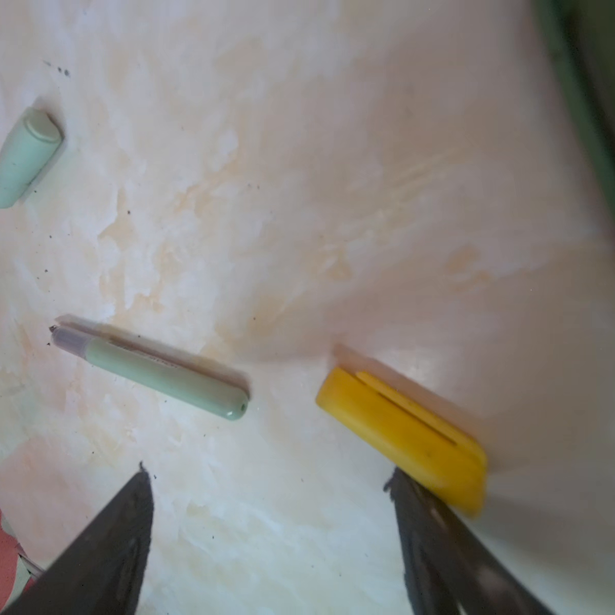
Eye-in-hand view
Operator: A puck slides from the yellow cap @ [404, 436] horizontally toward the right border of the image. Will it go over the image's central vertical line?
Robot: no
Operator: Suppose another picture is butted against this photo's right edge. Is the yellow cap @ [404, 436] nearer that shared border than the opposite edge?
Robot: yes
